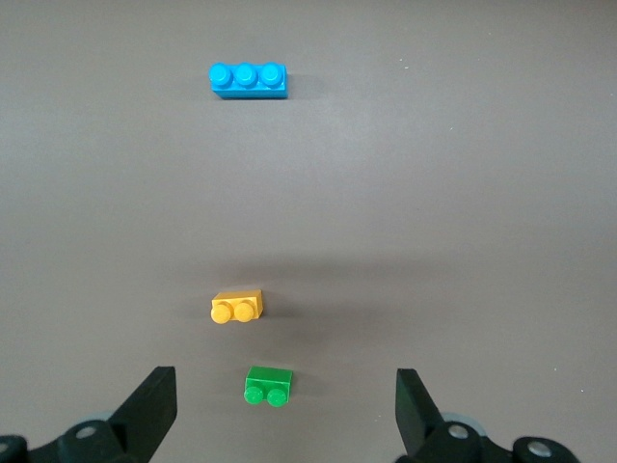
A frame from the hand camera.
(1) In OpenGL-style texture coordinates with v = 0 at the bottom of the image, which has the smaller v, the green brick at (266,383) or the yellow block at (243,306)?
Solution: the green brick
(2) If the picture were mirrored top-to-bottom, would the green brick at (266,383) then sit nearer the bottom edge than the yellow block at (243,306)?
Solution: no
